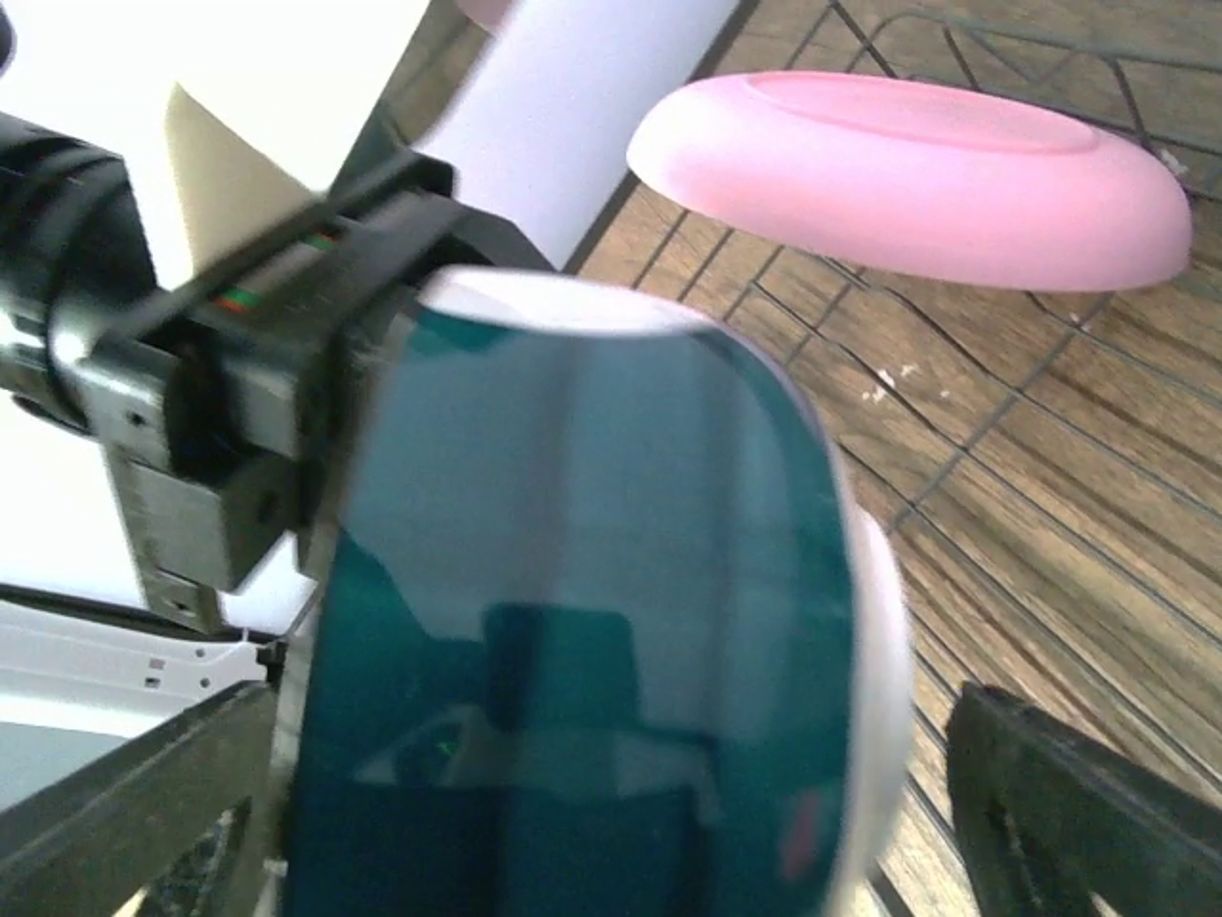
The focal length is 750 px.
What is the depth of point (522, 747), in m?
0.068
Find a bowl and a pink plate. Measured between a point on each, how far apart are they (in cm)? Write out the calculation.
Bowl: pixel (592, 650), depth: about 7.1 cm
Pink plate: pixel (898, 172), depth: about 20.3 cm
Offset in the image plane: about 12.6 cm
Depth offset = 20.3 - 7.1 = 13.2 cm
Distance = sqrt(offset in the image plane^2 + depth offset^2) = sqrt(12.6^2 + 13.2^2) = 18.2 cm
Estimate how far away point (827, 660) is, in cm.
7.4
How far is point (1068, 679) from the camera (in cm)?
26.2
